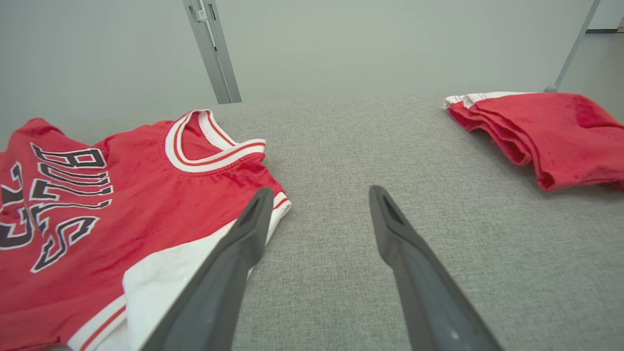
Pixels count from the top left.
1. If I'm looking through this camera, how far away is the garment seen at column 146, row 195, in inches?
Around 8.9 in.
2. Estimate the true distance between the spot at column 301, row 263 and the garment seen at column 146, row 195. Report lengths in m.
Around 0.163 m.
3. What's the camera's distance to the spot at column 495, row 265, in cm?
Around 16.2 cm.
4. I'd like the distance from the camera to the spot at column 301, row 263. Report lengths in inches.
Around 6.8 in.
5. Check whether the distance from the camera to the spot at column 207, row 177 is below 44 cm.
Yes.
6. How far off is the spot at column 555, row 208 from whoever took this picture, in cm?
Around 19.2 cm.
